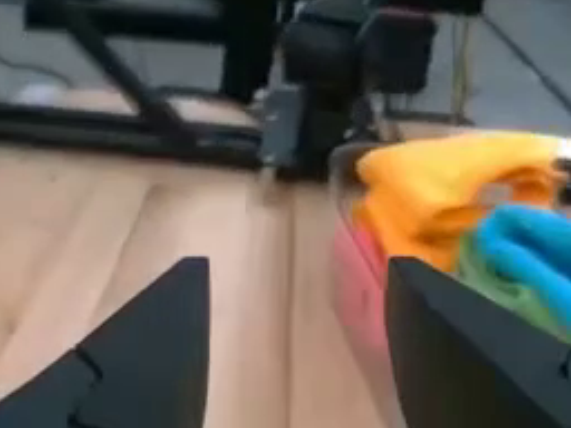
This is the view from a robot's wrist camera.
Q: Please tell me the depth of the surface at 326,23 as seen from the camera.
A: ~674 millimeters
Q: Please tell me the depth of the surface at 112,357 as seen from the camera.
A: ~73 millimeters
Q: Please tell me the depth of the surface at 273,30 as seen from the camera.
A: ~1038 millimeters
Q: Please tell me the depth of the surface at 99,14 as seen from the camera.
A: ~1026 millimeters
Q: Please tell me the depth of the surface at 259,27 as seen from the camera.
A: ~1042 millimeters
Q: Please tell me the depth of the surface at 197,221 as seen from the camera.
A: ~622 millimeters
